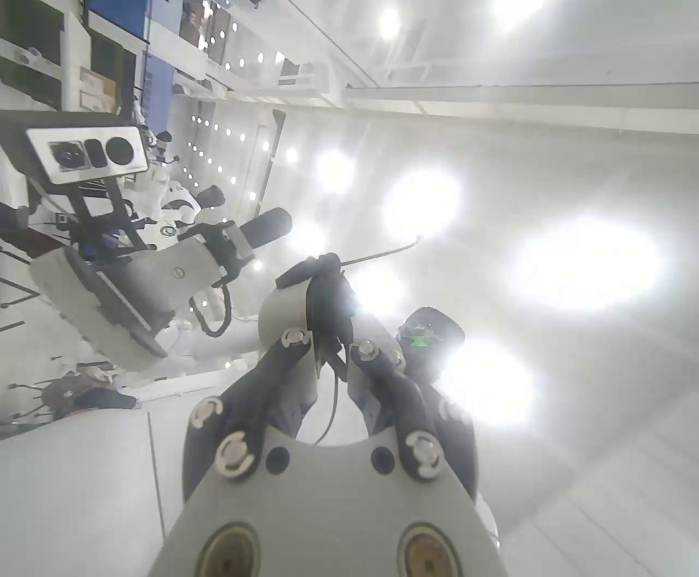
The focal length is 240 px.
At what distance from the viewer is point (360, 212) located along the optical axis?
4.357m

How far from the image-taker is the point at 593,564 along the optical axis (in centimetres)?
266.7

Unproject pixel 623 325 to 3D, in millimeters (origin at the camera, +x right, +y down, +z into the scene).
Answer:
(3139, 423, 2657)

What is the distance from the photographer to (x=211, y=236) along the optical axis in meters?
0.170

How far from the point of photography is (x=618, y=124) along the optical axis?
2422 millimetres

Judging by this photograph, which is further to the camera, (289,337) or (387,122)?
(387,122)

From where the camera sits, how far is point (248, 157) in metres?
5.735

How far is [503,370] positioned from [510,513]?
1879 millimetres

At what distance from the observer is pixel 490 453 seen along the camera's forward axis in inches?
130.14

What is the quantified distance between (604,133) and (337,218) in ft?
11.382

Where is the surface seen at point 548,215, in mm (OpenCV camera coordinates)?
(2457, -827, 2819)

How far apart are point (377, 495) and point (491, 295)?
374.9cm

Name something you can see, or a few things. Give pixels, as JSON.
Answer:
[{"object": "black zip tie", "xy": [382, 254]}]

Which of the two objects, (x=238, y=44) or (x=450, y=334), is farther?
(x=238, y=44)

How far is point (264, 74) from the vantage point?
5.162m

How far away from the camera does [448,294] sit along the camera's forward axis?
3.511 metres

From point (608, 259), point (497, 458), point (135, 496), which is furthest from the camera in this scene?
point (497, 458)

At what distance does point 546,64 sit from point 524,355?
3.294 metres
